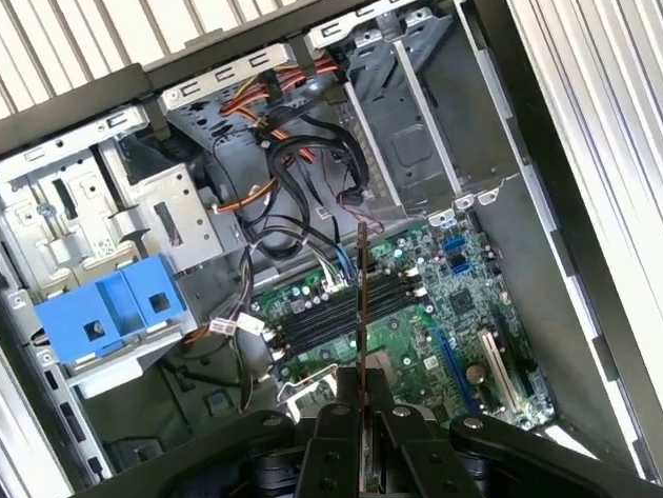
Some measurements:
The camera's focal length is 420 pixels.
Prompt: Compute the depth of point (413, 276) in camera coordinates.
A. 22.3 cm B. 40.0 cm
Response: B. 40.0 cm

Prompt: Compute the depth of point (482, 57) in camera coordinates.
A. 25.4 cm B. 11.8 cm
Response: A. 25.4 cm

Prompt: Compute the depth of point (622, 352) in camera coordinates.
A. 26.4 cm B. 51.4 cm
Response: A. 26.4 cm

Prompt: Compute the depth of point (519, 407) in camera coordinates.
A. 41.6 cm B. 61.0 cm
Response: A. 41.6 cm

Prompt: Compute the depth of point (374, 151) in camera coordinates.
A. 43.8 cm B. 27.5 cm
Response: B. 27.5 cm

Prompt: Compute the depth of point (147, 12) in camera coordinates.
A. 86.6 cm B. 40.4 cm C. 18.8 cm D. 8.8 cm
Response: B. 40.4 cm

